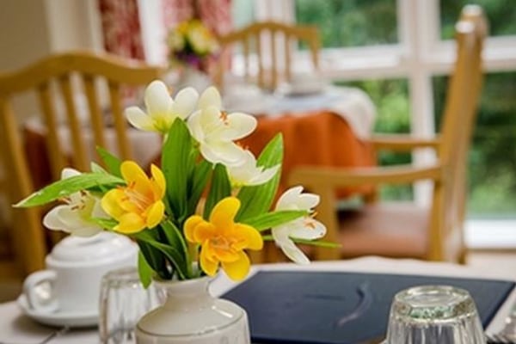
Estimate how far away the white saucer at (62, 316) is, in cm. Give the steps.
Edges: (17, 302), (98, 322)
Real size ≈ 8.2 cm
Size in the image = √((98 - 17)² + (322 - 302)²) = 83 px
Focal length ≈ 1260 px
Depth = focal length × real size / size in the image = 1260 × 8.2 / 83 = 124.5 cm
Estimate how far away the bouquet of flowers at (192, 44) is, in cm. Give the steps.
Edges: (166, 44), (218, 44)
Real size ≈ 11.8 cm
Size in the image = 218 - 166 = 52 px
Depth = focal length × real size / size in the image = 1260 × 11.8 / 52 = 285.9 cm
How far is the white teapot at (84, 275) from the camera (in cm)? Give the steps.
Edges: (113, 232), (42, 312)
Real size ≈ 10.7 cm
Size in the image = √((113 - 42)² + (312 - 232)²) = 107 px
Depth = focal length × real size / size in the image = 1260 × 10.7 / 107 = 126.0 cm
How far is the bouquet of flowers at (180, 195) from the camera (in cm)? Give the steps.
Edges: (13, 205), (316, 205)
Real size ≈ 22.8 cm
Size in the image = 316 - 13 = 303 px
Depth = focal length × real size / size in the image = 1260 × 22.8 / 303 = 94.8 cm
